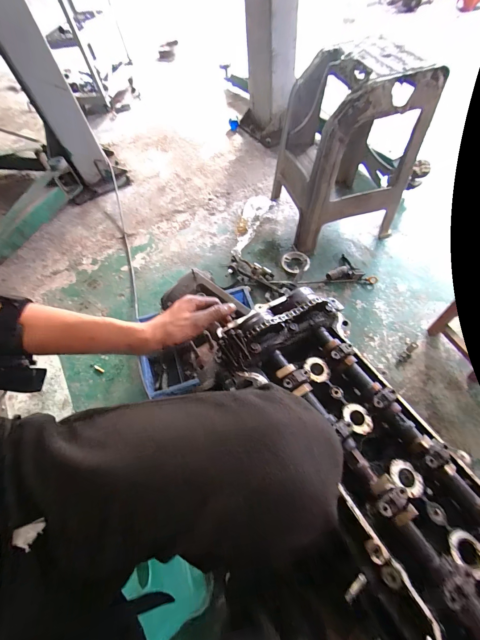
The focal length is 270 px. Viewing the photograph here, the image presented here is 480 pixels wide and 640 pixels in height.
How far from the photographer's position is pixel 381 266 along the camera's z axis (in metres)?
1.206

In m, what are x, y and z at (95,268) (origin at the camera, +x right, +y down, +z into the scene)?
(-0.702, -0.253, 1.332)

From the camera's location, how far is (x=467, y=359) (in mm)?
960

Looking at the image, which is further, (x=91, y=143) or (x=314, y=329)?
(x=91, y=143)

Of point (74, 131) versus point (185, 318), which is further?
point (74, 131)

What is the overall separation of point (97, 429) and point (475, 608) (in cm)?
40.8

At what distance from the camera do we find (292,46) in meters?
1.502

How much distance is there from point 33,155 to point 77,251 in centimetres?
78.6

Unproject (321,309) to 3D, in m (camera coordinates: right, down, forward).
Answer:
(0.141, -0.019, 0.472)

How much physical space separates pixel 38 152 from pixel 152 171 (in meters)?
0.645

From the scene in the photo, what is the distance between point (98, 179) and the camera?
5.234ft

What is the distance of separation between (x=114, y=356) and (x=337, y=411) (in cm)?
94.5

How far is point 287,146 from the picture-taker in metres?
1.183

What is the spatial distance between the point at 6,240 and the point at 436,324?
2074mm

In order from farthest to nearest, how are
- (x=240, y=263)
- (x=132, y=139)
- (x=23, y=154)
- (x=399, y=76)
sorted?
(x=132, y=139) → (x=23, y=154) → (x=240, y=263) → (x=399, y=76)

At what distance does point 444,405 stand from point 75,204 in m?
1.984

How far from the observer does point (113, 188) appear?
1.619 m

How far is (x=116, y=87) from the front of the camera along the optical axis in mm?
2117

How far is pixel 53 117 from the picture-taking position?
4.384 ft

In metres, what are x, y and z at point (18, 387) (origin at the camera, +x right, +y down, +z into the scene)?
(-0.258, 0.079, 0.319)

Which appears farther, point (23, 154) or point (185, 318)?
point (23, 154)

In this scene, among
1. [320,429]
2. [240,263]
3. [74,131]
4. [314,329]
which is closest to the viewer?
[320,429]

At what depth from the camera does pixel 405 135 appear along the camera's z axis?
1.323m
